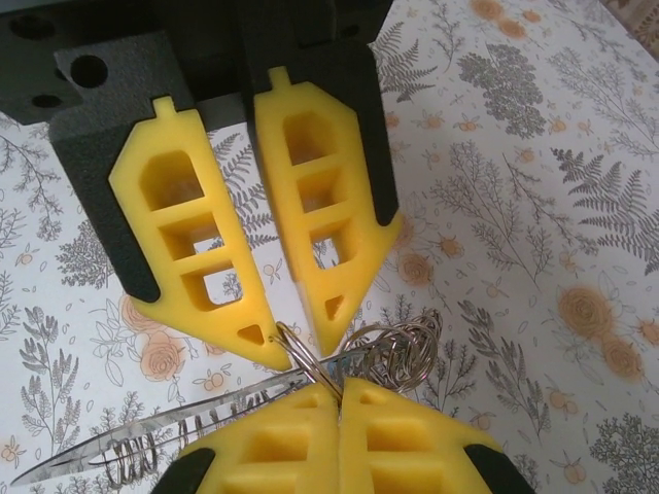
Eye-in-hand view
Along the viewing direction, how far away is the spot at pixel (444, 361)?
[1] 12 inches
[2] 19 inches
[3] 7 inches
1
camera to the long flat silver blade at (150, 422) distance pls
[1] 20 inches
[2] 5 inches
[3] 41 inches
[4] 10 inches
4
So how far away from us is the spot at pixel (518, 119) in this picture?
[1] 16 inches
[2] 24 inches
1
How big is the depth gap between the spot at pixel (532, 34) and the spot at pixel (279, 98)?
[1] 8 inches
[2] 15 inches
2
